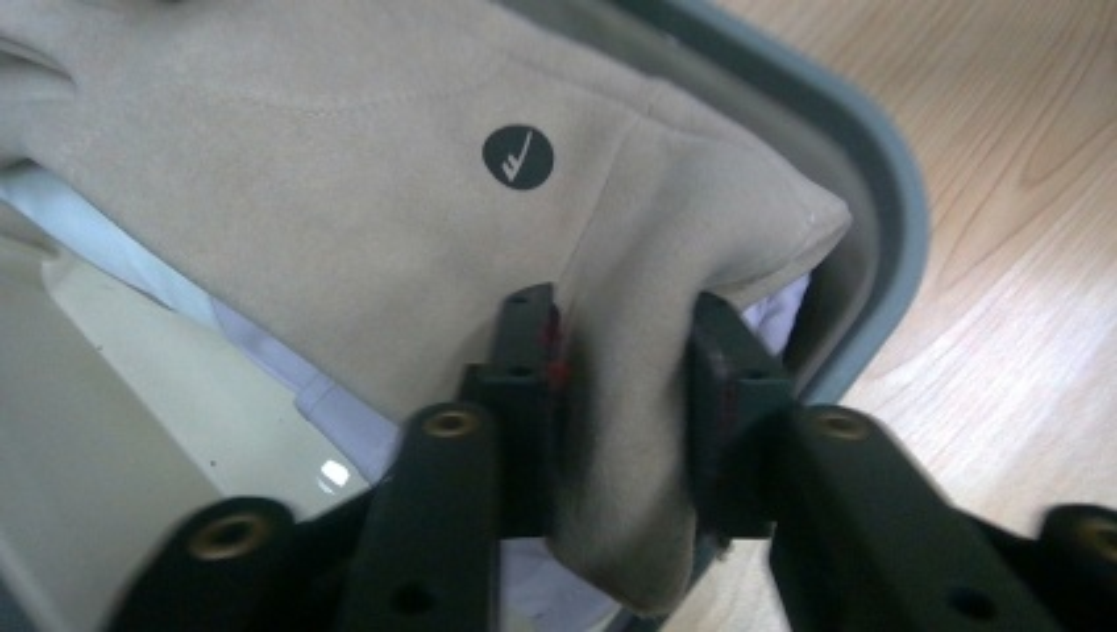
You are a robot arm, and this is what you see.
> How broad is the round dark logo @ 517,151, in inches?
0.6 in.
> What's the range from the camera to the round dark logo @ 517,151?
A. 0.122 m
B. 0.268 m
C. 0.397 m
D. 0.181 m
A. 0.122 m
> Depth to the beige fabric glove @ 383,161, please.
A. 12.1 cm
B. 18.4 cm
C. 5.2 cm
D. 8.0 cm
A. 12.1 cm
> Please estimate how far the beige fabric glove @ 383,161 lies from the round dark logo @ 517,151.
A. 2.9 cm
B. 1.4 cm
A. 2.9 cm
